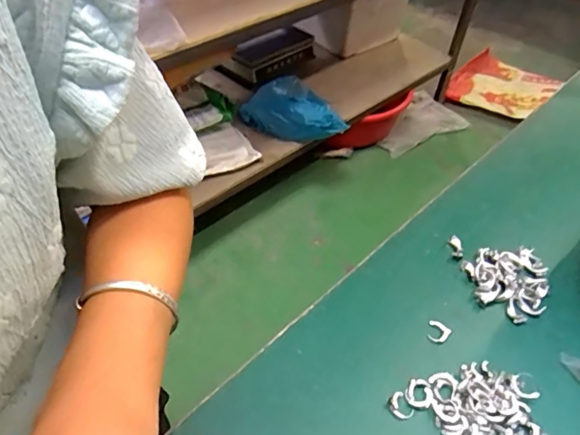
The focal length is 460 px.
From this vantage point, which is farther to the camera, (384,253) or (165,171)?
(384,253)

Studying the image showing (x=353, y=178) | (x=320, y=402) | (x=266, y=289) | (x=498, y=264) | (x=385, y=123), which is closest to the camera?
(x=320, y=402)

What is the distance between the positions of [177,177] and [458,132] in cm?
145.9

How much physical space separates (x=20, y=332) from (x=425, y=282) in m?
0.25

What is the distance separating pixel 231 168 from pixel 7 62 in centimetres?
96.3

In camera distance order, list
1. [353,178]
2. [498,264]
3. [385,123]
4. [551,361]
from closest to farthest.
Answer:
[551,361], [498,264], [353,178], [385,123]

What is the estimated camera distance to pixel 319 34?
5.262ft

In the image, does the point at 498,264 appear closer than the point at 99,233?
No

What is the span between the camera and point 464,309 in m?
0.31

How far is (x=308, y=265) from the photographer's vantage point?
1240 mm

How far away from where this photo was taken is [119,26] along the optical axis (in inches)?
8.19

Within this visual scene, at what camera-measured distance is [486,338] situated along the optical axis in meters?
0.30

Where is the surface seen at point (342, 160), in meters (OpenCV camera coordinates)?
(0.163, -0.180, 1.485)

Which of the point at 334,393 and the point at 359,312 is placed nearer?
the point at 334,393

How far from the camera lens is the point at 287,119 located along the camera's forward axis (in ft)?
3.94

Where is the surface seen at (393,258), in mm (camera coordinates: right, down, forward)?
(73, 29, 337)

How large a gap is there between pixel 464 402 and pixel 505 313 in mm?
74

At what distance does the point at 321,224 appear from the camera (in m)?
1.31

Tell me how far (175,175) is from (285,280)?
93.7 centimetres

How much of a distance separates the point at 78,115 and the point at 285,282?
40.33 inches

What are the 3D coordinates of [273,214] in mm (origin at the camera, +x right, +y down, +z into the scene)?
(-49, -9, 1309)

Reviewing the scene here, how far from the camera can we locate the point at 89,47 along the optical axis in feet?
0.67

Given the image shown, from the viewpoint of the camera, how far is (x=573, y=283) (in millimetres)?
334
